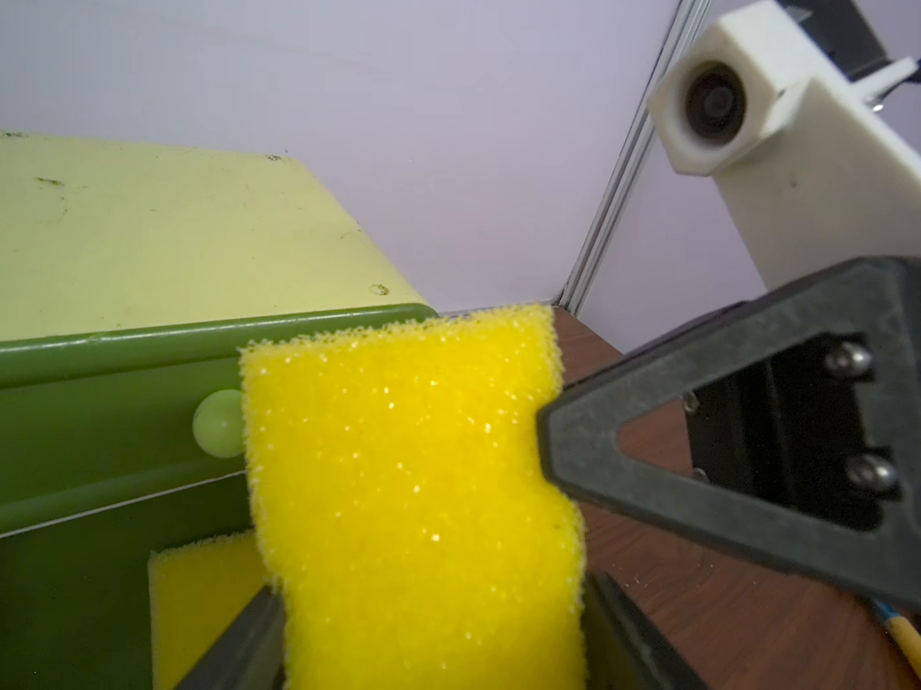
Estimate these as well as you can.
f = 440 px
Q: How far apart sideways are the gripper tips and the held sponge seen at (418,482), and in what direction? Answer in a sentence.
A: The left/right gap between the gripper fingers and the held sponge seen at (418,482) measures 3 mm left.
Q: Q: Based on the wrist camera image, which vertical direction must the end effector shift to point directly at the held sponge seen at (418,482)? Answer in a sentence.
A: In the camera picture, the vertical way to aim at the held sponge seen at (418,482) is up.
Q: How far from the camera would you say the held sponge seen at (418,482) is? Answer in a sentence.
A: Along the camera's viewing axis, the held sponge seen at (418,482) is 77 mm out.
